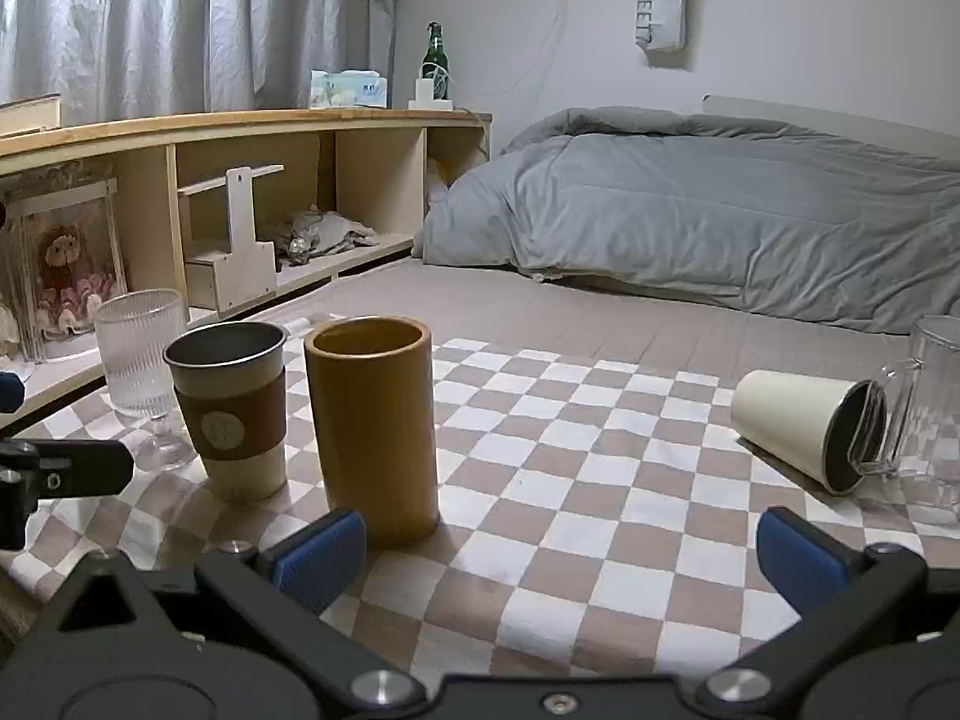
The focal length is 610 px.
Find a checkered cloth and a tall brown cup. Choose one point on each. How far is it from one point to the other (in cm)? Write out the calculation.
Checkered cloth: pixel (604, 496), depth ≈ 39.7 cm
Tall brown cup: pixel (369, 367), depth ≈ 29.5 cm
Difference in the image plane ≈ 15.0 cm
Depth difference = 39.7 - 29.5 = 10.2 cm
Distance = √(difference in the image plane² + depth difference²) = √(15.0² + 10.2²) = 18.1 cm
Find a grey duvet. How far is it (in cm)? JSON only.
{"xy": [758, 216], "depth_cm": 111.0}
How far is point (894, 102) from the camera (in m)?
1.25
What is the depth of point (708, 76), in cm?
136.1
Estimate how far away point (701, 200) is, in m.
1.14
